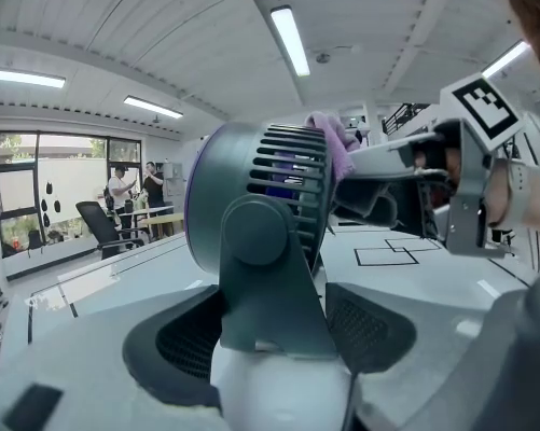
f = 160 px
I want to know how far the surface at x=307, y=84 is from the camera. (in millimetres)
2581 mm
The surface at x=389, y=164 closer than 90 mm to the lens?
no
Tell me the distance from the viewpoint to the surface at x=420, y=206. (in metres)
0.133 m
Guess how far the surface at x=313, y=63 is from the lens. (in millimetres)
1941 mm
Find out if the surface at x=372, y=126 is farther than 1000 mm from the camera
yes
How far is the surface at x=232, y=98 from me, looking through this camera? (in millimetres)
2934 mm
